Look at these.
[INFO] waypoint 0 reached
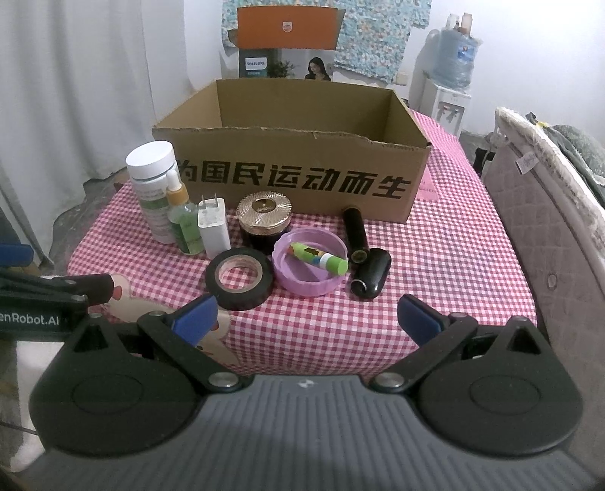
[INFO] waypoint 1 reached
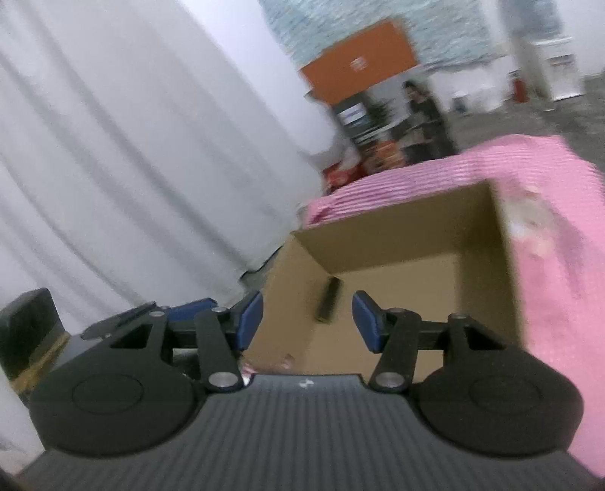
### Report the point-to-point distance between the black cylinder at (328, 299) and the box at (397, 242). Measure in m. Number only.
0.156

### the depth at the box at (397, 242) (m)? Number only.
0.430

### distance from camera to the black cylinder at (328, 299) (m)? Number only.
0.484

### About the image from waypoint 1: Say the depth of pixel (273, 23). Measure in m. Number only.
1.537

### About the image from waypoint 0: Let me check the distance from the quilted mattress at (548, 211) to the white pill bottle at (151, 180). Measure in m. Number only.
0.762

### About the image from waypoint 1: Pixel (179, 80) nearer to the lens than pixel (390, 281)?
No

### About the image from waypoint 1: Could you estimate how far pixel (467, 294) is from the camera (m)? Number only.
0.331

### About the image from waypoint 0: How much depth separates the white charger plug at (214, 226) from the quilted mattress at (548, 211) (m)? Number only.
0.218

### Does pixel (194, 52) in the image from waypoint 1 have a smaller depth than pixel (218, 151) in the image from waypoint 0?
No

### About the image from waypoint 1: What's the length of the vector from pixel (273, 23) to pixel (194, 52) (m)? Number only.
0.641

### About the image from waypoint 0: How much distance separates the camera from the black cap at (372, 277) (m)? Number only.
0.268

